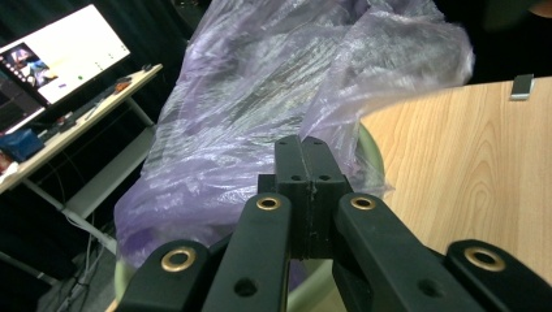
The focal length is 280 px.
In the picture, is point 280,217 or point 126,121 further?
point 126,121

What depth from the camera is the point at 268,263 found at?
56 mm

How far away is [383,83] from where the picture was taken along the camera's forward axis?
0.442 feet

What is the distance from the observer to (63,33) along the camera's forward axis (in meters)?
1.628

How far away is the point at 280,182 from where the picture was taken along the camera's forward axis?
3.43 inches

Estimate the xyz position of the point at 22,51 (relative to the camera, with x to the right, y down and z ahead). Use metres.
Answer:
(-1.353, -0.561, 1.505)

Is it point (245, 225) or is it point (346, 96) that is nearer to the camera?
point (245, 225)

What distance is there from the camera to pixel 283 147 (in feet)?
0.387

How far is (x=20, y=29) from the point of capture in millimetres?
1643

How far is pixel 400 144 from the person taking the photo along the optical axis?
0.452 metres

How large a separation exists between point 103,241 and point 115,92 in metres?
0.935

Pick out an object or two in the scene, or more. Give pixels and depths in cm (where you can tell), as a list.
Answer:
- bag [274,83]
- monitor [52,59]: 159.6 cm

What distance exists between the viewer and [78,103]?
1.751 metres

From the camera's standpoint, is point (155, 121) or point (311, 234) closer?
point (311, 234)

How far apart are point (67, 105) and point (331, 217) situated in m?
2.080

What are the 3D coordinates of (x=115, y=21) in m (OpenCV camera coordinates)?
(-1.171, -0.987, 2.055)

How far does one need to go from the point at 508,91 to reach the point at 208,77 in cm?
46.7

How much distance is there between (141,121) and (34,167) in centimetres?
95.8
